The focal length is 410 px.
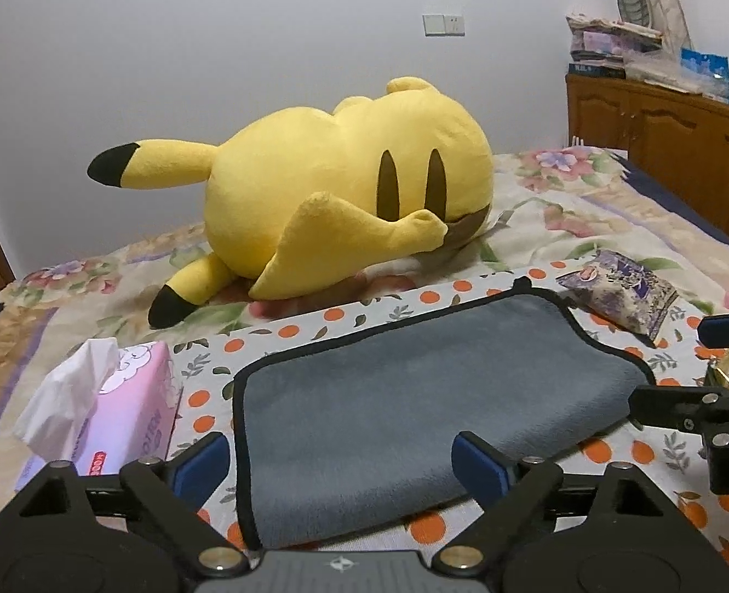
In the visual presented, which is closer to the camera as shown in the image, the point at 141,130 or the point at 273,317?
the point at 273,317

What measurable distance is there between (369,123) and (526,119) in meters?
1.450

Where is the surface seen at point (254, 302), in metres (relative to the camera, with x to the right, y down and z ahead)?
(-0.135, 0.006, 0.491)

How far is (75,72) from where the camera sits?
3.534 feet

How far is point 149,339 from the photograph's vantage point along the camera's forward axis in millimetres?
468

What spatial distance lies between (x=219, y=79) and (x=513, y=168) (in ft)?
3.551

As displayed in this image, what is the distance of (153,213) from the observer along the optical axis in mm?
1438

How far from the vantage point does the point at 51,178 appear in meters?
1.234

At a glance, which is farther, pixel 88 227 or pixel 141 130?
pixel 88 227

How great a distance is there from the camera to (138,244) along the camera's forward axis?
29.62 inches

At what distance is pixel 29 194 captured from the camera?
48.10 inches

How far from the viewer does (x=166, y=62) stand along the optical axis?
1.186m

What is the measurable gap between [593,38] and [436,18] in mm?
697

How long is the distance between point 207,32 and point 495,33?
3.713 ft

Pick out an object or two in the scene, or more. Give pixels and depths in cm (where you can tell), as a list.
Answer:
- pink tissue box (115, 412): 23.8 cm
- grey towel (409, 402): 28.4 cm
- big yellow plush toy (339, 199)

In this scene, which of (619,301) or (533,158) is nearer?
(619,301)

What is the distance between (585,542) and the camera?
2.18 inches

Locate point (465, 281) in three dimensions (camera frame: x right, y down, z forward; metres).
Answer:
(0.114, -0.018, 0.450)
